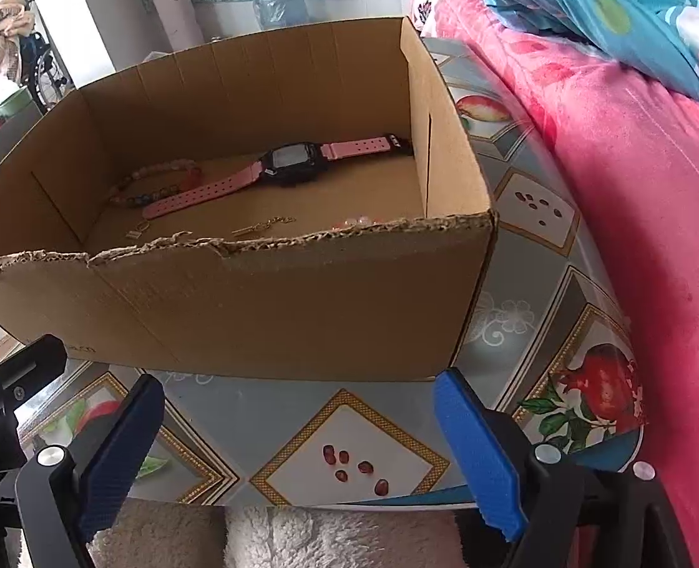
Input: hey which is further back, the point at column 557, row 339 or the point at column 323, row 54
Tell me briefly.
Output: That's the point at column 323, row 54.
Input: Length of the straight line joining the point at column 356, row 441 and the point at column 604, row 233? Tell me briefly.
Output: They're about 24.1 cm apart.
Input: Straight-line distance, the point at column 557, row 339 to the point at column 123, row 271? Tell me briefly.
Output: They're about 21.1 cm apart.
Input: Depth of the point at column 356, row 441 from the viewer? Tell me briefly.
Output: Looks like 17.6 cm.
